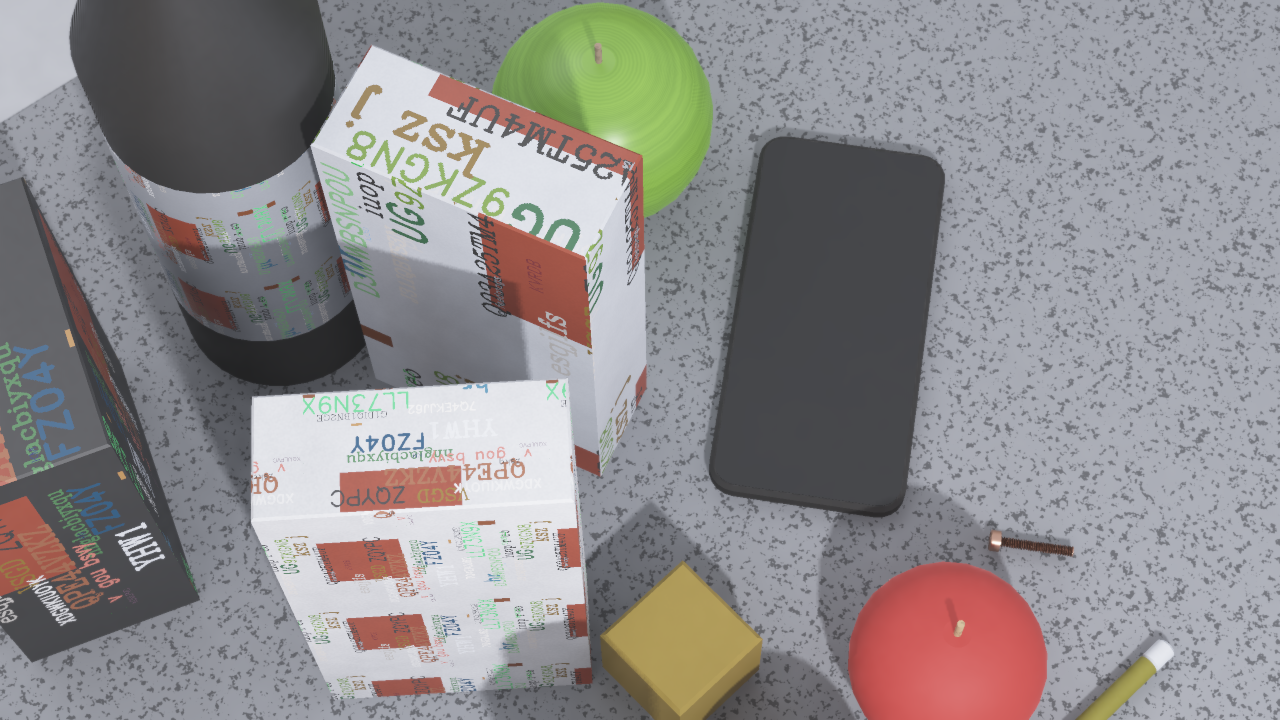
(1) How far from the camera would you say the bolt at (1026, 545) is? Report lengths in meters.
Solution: about 0.827 m
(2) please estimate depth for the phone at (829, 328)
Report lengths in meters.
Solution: about 0.860 m
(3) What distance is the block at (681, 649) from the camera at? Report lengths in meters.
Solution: about 0.778 m
